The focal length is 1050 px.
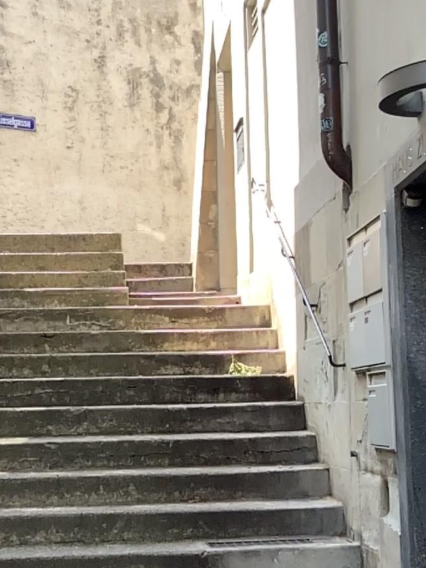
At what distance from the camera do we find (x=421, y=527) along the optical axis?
402 cm

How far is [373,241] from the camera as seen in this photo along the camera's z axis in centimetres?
455

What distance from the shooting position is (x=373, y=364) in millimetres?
4615

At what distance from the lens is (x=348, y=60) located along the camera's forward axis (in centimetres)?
493

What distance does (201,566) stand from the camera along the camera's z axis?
4737 millimetres

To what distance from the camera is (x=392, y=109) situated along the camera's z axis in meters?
4.11
